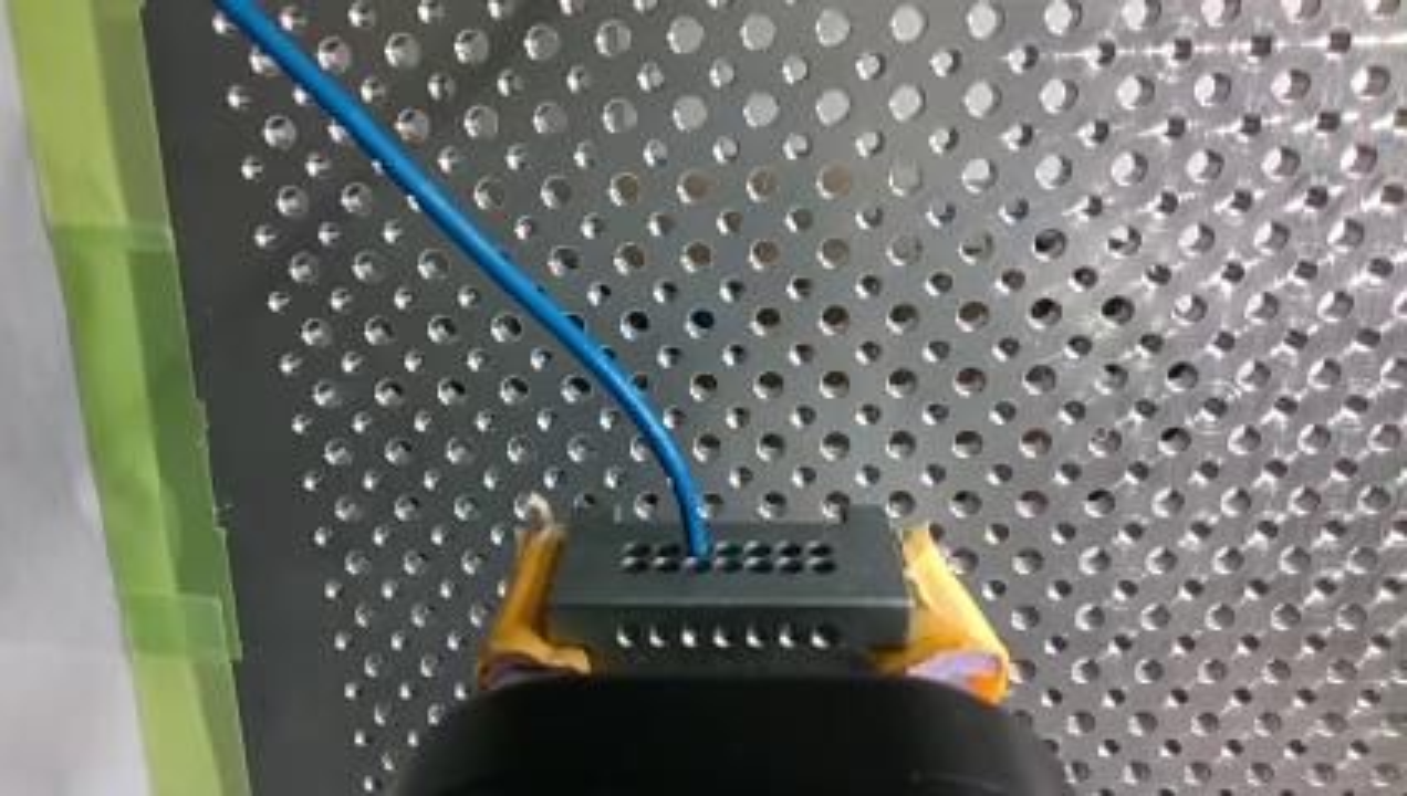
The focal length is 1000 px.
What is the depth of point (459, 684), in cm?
35.3
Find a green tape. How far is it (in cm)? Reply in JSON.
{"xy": [97, 250], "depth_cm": 30.9}
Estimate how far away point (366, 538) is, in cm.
33.5
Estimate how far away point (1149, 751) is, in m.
0.338
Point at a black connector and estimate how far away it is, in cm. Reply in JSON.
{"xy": [731, 575], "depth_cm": 11.7}
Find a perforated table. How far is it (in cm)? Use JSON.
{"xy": [1080, 250], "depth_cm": 28.5}
